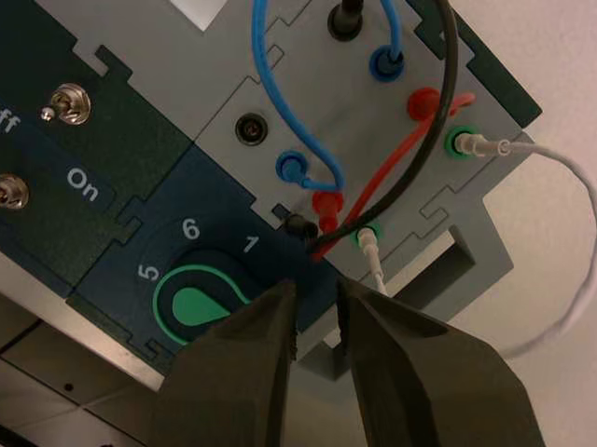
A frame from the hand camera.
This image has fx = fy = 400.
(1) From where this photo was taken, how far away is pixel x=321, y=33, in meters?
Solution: Around 0.157 meters.
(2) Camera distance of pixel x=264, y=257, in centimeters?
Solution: Around 18.7 centimeters.
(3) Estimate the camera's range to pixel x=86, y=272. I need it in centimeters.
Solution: Around 19.5 centimeters.
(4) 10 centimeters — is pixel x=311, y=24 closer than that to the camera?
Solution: Nope.
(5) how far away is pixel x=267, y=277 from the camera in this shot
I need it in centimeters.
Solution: Around 19.1 centimeters.
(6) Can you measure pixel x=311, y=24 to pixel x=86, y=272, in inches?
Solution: Around 6.1 inches.
